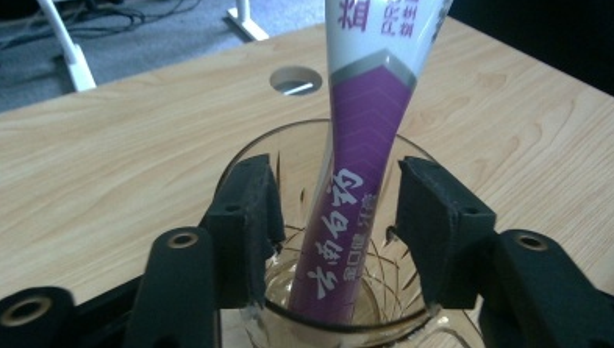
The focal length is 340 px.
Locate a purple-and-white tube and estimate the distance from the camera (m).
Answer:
(349, 220), 0.097 m

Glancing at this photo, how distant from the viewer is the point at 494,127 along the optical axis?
0.957 feet

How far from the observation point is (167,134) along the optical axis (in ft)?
0.859

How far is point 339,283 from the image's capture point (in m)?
0.105

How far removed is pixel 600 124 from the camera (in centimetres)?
30.2

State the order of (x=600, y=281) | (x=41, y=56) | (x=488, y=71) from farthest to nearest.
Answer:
(x=41, y=56)
(x=488, y=71)
(x=600, y=281)

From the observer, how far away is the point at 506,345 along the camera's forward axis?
0.064 meters

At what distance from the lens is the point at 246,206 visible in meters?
0.076

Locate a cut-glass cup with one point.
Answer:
(388, 336)

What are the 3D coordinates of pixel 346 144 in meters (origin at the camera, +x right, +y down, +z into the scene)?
(0.010, -0.008, 0.090)

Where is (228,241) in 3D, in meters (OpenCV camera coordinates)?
(-0.017, 0.015, 0.073)

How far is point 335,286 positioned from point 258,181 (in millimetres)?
42

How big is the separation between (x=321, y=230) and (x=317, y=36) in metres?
0.324

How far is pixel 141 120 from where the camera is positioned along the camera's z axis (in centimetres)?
27.1

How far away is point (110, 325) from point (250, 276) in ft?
0.093

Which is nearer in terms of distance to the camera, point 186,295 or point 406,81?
point 186,295

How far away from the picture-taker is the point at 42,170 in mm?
232

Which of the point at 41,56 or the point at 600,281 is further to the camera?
the point at 41,56

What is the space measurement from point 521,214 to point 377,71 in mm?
205
